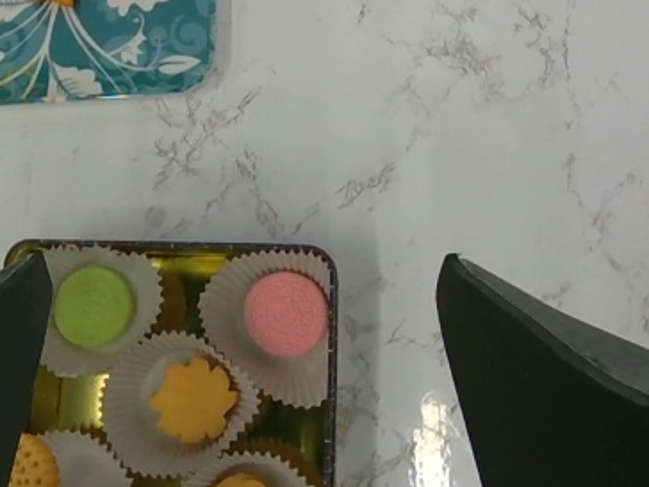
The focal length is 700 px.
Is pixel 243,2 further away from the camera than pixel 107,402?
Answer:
yes
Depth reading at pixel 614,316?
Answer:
0.38 metres
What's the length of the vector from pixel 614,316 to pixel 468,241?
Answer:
0.08 metres
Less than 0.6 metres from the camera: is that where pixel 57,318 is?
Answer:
yes
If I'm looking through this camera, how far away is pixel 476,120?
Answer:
0.40 metres
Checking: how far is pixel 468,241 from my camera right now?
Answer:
0.39 metres
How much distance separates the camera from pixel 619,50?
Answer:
0.40 metres
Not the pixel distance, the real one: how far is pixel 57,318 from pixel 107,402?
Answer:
0.06 metres
